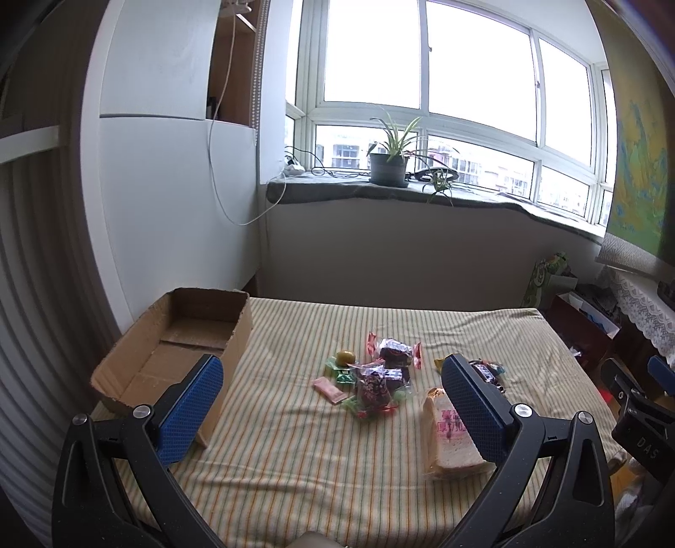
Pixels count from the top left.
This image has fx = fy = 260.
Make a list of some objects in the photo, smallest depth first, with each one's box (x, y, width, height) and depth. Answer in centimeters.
1. packaged sliced bread: [422, 388, 72, 91], 19.9 cm
2. purple wrapped candy: [353, 364, 38, 47], 28.0 cm
3. purple wrapped candy: [384, 369, 23, 25], 31.9 cm
4. green wrapped candy: [336, 371, 20, 16], 33.3 cm
5. brown cardboard box: [90, 288, 162, 159], 34.3 cm
6. purple wrapped candy: [377, 338, 36, 30], 35.7 cm
7. green wrapped candy: [325, 356, 24, 22], 35.8 cm
8. gold round candy: [335, 350, 21, 17], 36.0 cm
9. potted spider plant: [367, 113, 53, 75], 82.7 cm

